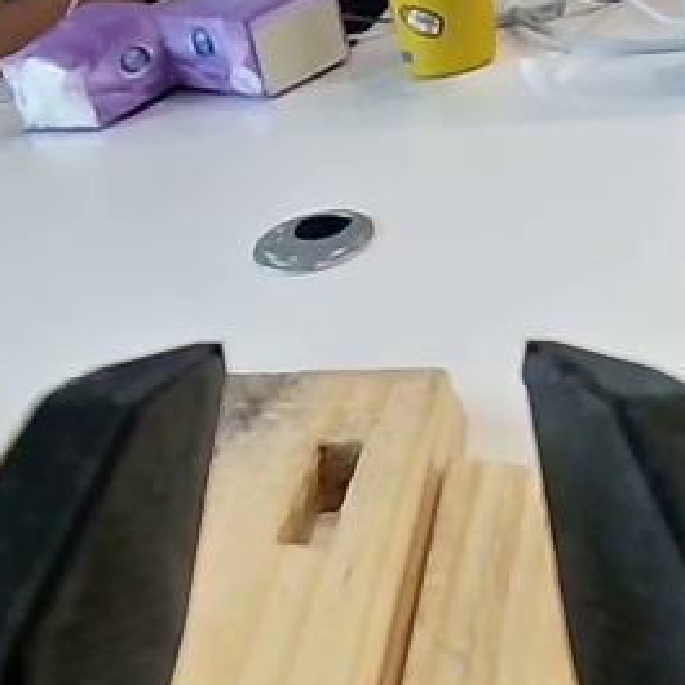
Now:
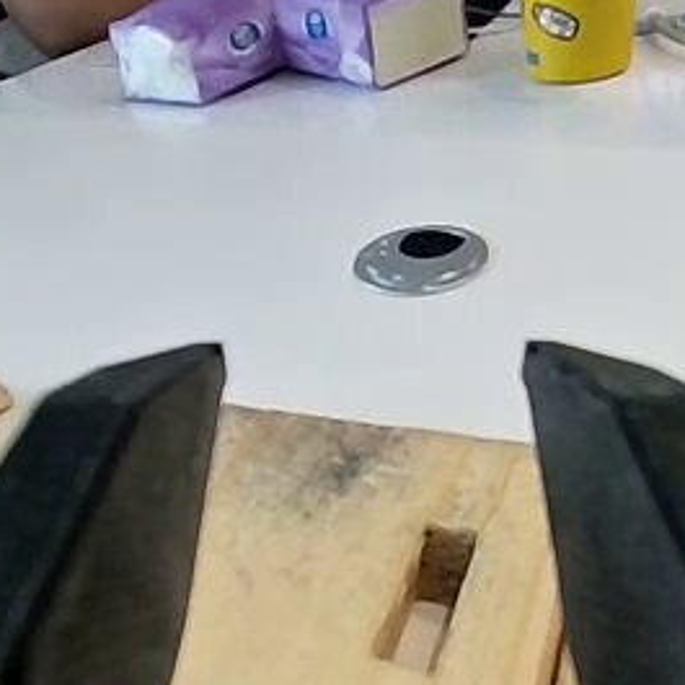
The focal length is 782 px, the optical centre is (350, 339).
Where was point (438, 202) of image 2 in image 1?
[327, 190]
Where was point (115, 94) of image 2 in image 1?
[13, 127]
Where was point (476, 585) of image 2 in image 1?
[362, 480]
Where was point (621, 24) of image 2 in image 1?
[482, 19]
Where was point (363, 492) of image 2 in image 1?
[265, 426]
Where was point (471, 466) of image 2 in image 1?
[355, 392]
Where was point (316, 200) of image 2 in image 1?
[215, 201]
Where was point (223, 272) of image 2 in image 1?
[132, 274]
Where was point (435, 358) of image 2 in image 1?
[329, 320]
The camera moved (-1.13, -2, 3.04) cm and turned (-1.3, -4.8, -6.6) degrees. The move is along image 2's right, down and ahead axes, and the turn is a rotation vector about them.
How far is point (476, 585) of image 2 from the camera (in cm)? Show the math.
Same point in image 1: (362, 480)
Lens distortion: small
Without the rotation = (362, 480) rotated by (1.3, 4.8, 6.6) degrees = (412, 467)
Shift in y = 467 - 585 = -118 px
Pixels from centre = 467 - 339 = 128 px
Depth = (focal length · move down - pixels from centre · move ahead) / shift = (782 · (-2) - 128 · 3.04) / (-118) = (-1564 - 389.12) / (-118) = -1953.12 / (-118) = 16.6 cm
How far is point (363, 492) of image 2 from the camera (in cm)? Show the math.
Same point in image 1: (265, 426)
Lens distortion: small
Without the rotation = (265, 426) rotated by (1.3, 4.8, 6.6) degrees = (322, 401)
Shift in y = 401 - 492 = -91 px
Pixels from centre = 401 - 339 = 62 px
Depth = (focal length · move down - pixels from centre · move ahead) / shift = (782 · (-2) - 62 · 3.04) / (-91) = (-1564 - 188.48) / (-91) = -1752.48 / (-91) = 19.3 cm
